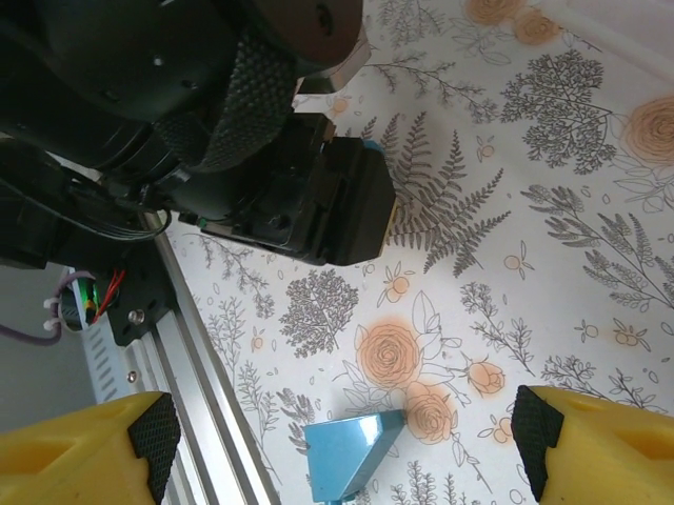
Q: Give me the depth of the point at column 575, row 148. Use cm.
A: 23.2
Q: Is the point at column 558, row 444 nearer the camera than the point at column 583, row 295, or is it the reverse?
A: point at column 558, row 444
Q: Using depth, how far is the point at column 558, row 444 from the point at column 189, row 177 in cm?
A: 13.8
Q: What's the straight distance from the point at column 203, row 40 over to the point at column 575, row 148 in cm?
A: 22.4
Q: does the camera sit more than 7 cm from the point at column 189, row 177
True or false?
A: True
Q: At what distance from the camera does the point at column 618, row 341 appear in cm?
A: 19.8
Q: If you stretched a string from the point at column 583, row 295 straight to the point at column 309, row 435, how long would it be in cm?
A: 16.4
